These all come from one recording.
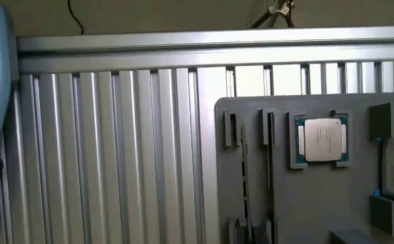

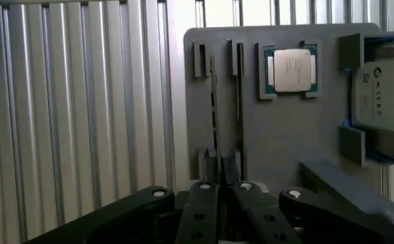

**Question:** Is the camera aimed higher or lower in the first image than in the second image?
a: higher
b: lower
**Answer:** a

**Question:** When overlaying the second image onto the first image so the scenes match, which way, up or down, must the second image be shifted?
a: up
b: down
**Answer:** b

